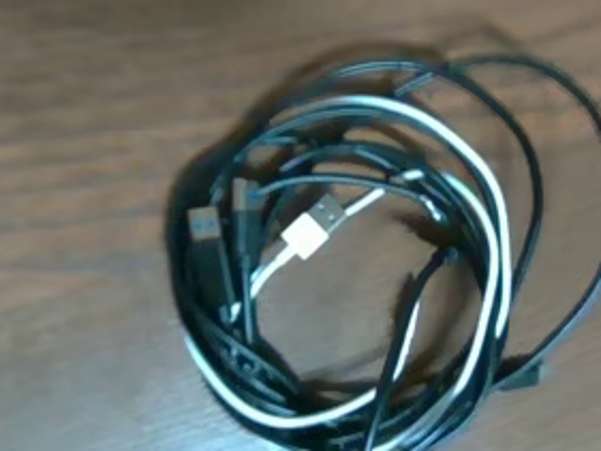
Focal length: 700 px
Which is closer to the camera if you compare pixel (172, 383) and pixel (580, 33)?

pixel (172, 383)

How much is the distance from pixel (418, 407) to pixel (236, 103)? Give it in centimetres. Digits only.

15

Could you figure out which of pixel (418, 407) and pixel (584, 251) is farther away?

pixel (584, 251)

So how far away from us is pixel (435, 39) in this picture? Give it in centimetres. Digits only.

32

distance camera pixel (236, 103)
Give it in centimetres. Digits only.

30

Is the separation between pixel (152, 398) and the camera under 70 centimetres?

Yes

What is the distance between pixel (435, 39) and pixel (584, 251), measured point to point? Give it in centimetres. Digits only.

12

